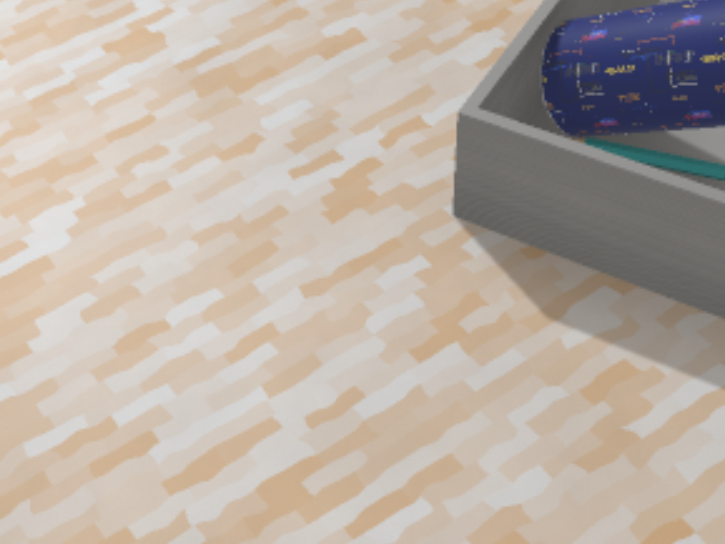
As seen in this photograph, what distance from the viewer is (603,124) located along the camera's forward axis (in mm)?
629

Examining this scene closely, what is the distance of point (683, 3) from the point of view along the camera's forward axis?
1.944 ft

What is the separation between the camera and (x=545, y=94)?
0.638 meters

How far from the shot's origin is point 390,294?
1.977 feet

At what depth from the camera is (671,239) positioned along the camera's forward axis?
0.568m

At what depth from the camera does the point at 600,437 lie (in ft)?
1.780
